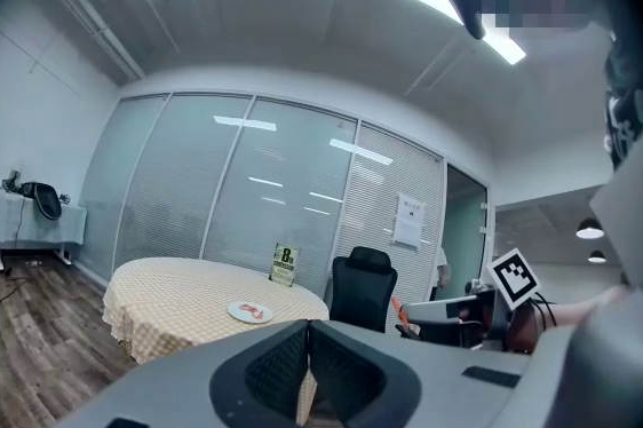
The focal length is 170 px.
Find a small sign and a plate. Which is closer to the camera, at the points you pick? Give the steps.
Small sign: at (283, 267), depth: about 107.6 cm
Plate: at (251, 310), depth: about 55.7 cm
Depths: 55.7 < 107.6
Answer: plate
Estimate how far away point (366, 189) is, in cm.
149.6
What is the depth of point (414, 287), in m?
1.491
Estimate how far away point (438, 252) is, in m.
1.502
